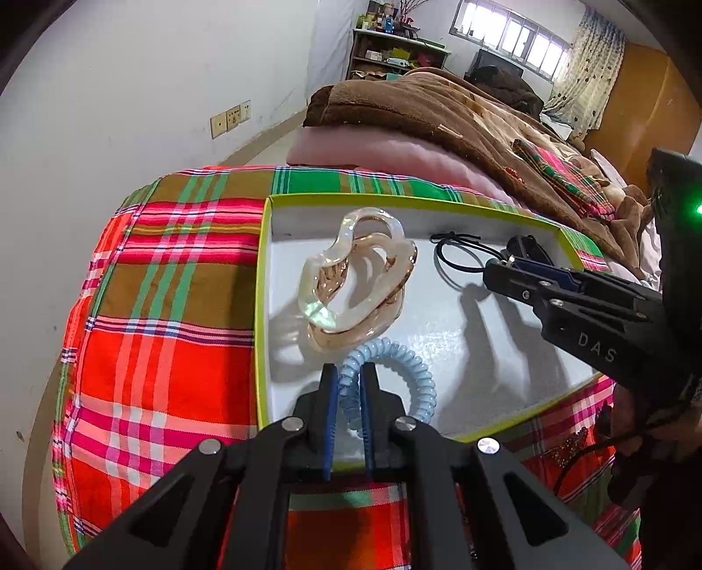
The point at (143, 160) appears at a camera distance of 548 mm.
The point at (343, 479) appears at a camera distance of 107 mm.
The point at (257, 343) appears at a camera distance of 105 mm.
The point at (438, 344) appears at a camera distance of 153 mm.
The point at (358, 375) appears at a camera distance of 127 mm.
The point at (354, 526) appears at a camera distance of 94 mm.
